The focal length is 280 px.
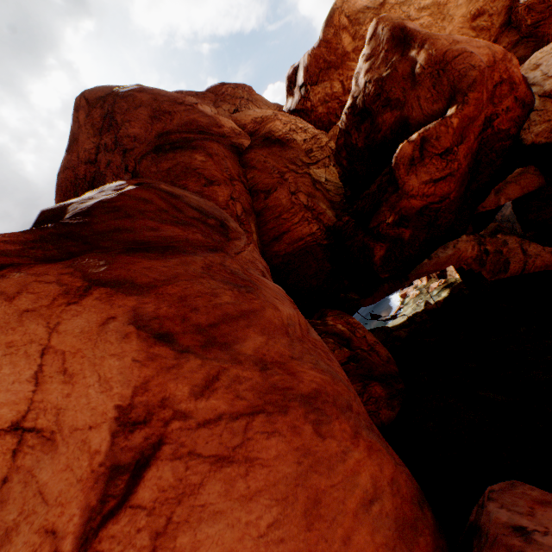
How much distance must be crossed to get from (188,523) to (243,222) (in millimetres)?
16047

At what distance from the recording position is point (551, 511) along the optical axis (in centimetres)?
576

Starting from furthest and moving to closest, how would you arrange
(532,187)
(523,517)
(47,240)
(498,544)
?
(532,187) > (47,240) > (523,517) > (498,544)

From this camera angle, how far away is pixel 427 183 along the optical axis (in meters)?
13.9

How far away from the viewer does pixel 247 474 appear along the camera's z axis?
5.55 m

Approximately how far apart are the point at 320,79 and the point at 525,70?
59.5 feet

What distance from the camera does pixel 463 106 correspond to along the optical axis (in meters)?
12.6

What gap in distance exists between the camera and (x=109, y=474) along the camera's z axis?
5.24 m

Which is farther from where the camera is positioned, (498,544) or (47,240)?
(47,240)

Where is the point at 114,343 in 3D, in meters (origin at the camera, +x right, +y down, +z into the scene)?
(-3.66, 1.53, 6.25)

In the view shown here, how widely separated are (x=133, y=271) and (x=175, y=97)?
22624 millimetres

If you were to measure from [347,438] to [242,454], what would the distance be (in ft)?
8.46

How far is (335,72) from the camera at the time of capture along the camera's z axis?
28.1 meters

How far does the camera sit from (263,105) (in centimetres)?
3153

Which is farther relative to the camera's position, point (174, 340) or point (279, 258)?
point (279, 258)

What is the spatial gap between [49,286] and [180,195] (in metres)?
6.68

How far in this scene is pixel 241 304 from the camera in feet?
25.8

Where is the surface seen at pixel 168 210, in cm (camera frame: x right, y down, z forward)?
(-423, -257, 1088)

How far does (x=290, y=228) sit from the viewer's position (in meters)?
19.9

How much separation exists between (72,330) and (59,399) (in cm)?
146

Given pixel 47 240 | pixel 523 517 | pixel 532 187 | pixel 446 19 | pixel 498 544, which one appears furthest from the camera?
pixel 446 19

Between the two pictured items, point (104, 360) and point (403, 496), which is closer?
point (104, 360)

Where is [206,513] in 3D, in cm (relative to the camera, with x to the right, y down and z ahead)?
(-128, 437, 507)
